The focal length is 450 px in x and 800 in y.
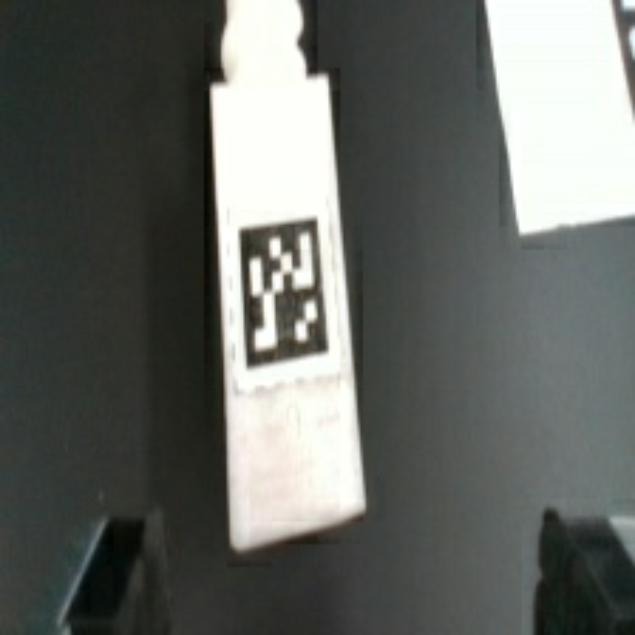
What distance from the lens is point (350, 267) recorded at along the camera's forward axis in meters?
0.14

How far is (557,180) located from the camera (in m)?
0.16

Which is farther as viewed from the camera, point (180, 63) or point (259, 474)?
point (180, 63)

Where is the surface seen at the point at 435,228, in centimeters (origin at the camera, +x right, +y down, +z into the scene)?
(3.8, -1.6, 15.0)

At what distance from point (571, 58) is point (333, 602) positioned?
0.460 ft

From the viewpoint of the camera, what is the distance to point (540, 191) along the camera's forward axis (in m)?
0.16

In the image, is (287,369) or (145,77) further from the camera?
(145,77)

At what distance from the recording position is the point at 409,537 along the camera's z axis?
5.23 inches

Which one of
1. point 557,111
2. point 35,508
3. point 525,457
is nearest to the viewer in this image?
point 35,508

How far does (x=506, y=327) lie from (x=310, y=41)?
0.09m

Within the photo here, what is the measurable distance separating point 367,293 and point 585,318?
0.07 metres

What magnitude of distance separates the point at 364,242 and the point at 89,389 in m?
0.09

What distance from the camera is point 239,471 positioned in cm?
10.0

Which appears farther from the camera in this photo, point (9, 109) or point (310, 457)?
point (9, 109)

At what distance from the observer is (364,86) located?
0.15 m

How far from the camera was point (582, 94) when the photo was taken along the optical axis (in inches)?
6.54

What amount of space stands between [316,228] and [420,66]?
0.230ft

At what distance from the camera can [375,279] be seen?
14.4cm

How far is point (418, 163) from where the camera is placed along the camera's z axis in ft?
0.50

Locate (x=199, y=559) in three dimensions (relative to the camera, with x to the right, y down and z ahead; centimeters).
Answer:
(-3.4, 3.8, 12.4)

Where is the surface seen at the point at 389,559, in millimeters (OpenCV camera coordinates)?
(20, 41, 131)

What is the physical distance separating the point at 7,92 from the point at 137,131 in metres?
0.04

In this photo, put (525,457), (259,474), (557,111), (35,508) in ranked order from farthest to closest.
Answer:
(557,111)
(525,457)
(35,508)
(259,474)
